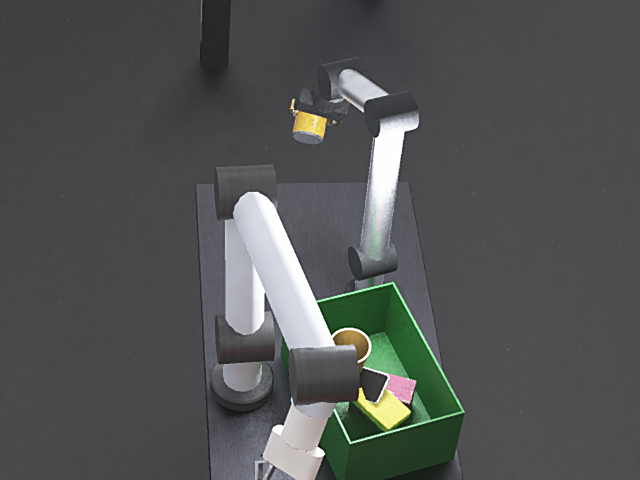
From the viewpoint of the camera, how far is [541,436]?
4267mm

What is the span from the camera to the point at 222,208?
311.9 centimetres

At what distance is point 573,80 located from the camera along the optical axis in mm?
5309

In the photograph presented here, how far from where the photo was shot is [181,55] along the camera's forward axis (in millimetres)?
5244

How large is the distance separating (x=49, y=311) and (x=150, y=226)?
1.441 ft

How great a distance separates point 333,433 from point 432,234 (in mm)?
1589

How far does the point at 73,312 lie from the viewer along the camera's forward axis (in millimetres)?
4442

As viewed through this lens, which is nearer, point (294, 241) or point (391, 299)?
point (391, 299)

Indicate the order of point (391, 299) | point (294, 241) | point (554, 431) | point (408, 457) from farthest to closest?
point (554, 431)
point (294, 241)
point (391, 299)
point (408, 457)

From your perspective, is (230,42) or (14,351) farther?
(230,42)

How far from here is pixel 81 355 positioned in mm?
4338

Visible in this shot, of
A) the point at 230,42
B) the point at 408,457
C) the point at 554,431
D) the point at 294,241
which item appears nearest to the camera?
the point at 408,457

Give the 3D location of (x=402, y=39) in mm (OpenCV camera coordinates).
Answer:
(285, -694, 5390)

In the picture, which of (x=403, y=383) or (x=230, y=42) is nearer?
(x=403, y=383)

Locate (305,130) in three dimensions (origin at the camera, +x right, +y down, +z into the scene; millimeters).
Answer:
(-34, -257, 3661)

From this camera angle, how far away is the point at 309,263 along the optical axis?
3.732 metres

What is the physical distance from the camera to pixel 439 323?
4518 millimetres

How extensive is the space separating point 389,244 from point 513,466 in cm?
96.0

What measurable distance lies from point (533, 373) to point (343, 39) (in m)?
1.523

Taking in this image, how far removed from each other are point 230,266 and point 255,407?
37.1cm

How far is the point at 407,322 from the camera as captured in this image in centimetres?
344.2

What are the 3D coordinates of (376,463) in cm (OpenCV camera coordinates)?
(11.8, 46.8, 326.3)

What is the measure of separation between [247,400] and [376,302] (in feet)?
1.216
